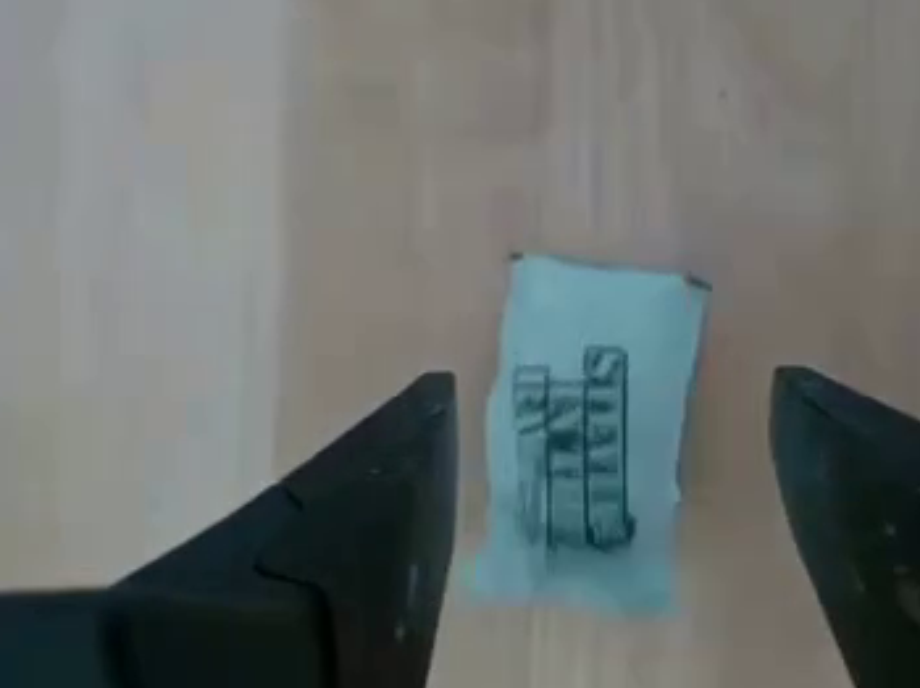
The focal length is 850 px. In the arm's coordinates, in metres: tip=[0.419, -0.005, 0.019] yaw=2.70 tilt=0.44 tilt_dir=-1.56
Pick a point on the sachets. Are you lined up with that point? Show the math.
Sachets: at (584, 437)
Going straight down, the gripper lands at: (624, 380)
Gap right in the image: about -0.006 m
Gap up in the image: about -0.009 m
Image right, in the arm's axes = (cos(yaw), sin(yaw)) = (cos(2.70), sin(2.70)) = (-0.904, 0.427)
Image up, in the arm's axes = (-sin(yaw), cos(yaw)) = (-0.427, -0.904)
Move = gap right * image right + gap up * image up = -0.006 * (-0.904, 0.427) + (-0.009) * (-0.427, -0.904) = (0.009, 0.006) m
Goal = tip + move = (0.419, -0.005) + (0.009, 0.006) = (0.428, 0.001) m
Length of the move = sqrt(0.009^2 + 0.006^2) = 0.011 m
Lined up (within 0.02 m)? 0.011 < 0.02, so yes
